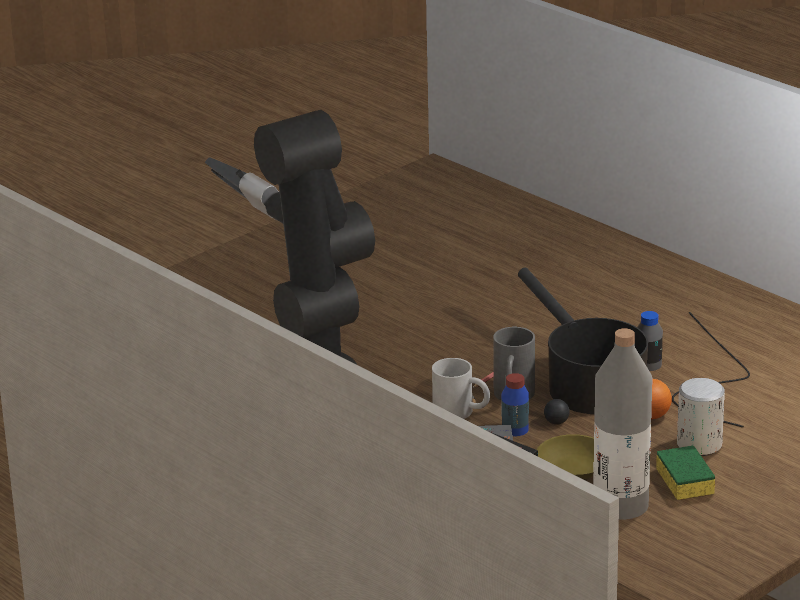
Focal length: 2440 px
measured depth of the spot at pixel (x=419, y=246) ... 4.69 m
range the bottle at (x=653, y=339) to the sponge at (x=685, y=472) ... 0.39 m
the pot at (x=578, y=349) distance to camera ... 4.24 m
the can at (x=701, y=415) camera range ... 3.96 m
